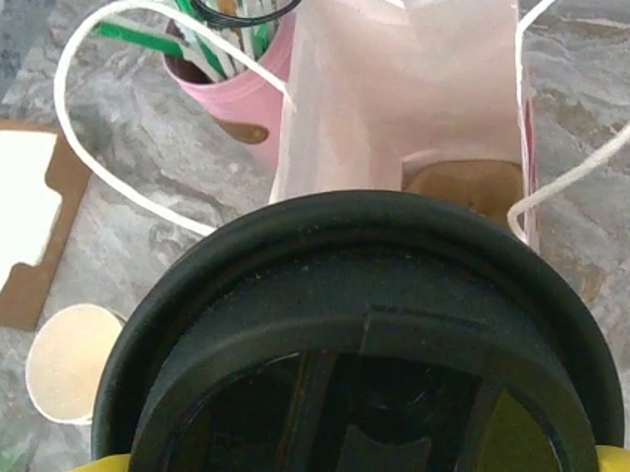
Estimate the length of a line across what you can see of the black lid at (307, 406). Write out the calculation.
Actual span: about 8.3 cm
Opposite edges: (99, 406), (618, 406)
Span in pixels = 618 - 99 = 519 px
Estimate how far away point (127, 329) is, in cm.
9.0
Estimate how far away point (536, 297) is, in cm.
9.1
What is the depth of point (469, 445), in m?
0.080
